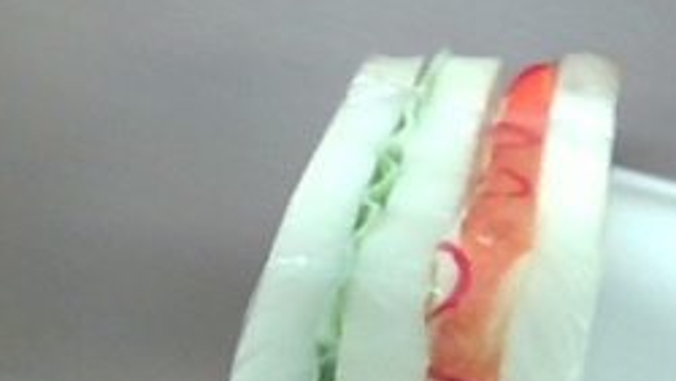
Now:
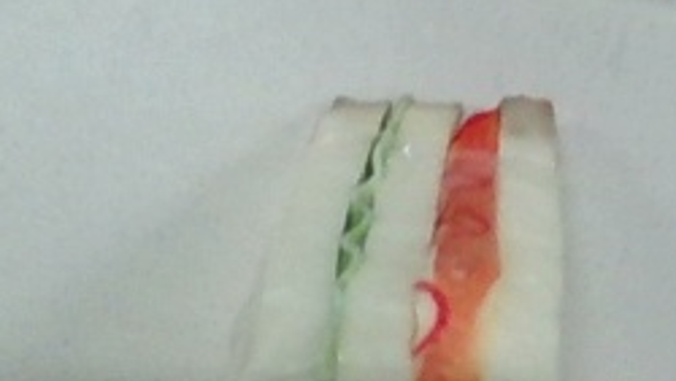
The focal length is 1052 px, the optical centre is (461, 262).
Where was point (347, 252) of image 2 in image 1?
moved
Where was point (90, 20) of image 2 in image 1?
out of view
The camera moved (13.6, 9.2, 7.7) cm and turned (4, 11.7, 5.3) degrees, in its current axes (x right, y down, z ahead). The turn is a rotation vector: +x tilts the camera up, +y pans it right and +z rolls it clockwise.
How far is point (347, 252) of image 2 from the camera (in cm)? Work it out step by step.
In image 1: it moved, so can't triangulate
Depth ≈ 15.8 cm
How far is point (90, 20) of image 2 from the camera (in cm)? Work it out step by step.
In image 1: out of view, so can't triangulate
Depth ≈ 20.9 cm
